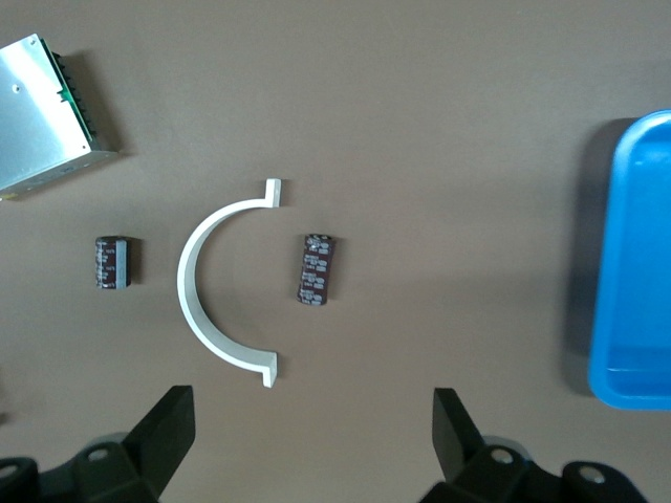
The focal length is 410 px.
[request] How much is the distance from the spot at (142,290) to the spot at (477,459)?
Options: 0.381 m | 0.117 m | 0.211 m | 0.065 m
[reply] 0.381 m
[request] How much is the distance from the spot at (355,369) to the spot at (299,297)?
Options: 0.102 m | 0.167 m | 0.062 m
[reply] 0.102 m
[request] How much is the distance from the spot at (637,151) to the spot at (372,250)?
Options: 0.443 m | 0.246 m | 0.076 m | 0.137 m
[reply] 0.246 m
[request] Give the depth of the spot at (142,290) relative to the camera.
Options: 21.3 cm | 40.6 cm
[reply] 40.6 cm
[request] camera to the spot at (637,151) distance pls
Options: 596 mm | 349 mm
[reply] 349 mm
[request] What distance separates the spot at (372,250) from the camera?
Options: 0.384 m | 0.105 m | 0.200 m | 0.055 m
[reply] 0.384 m
